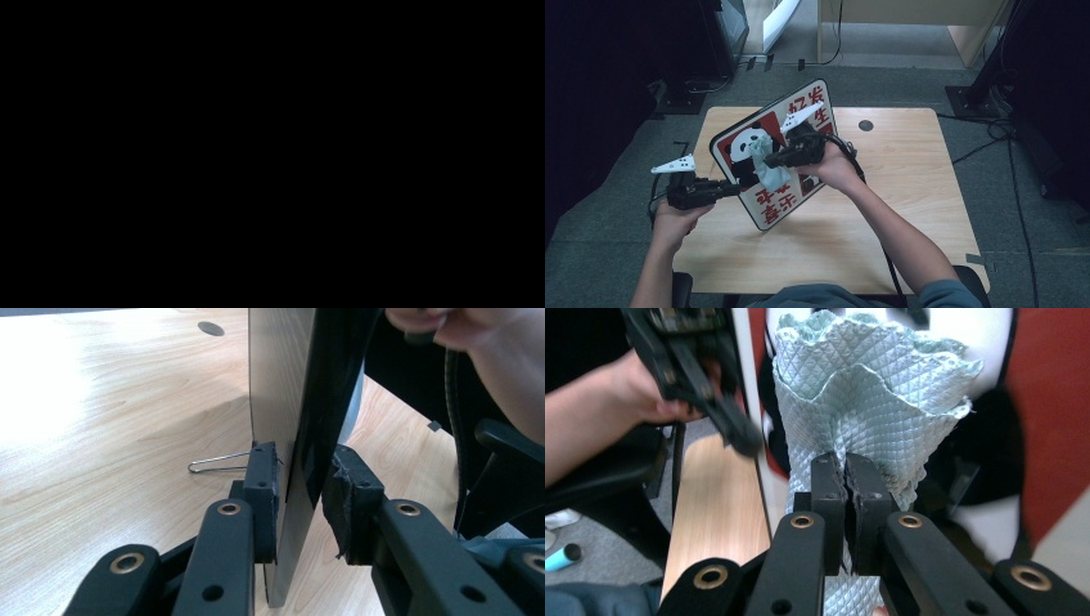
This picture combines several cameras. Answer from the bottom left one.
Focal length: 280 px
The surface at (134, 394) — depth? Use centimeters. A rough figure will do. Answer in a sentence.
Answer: From where the picture was taken, the surface at (134, 394) is about 33 centimeters away.
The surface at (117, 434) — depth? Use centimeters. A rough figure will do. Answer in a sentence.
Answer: From where the picture was taken, the surface at (117, 434) is about 29 centimeters away.
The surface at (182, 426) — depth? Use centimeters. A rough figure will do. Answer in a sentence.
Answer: From where the picture was taken, the surface at (182, 426) is about 33 centimeters away.
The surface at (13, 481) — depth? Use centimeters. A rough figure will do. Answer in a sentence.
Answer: From where the picture was taken, the surface at (13, 481) is about 22 centimeters away.
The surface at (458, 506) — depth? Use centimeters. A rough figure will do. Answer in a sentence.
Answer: From where the picture was taken, the surface at (458, 506) is about 43 centimeters away.
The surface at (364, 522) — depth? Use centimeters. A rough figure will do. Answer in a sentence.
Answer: From where the picture was taken, the surface at (364, 522) is about 8 centimeters away.
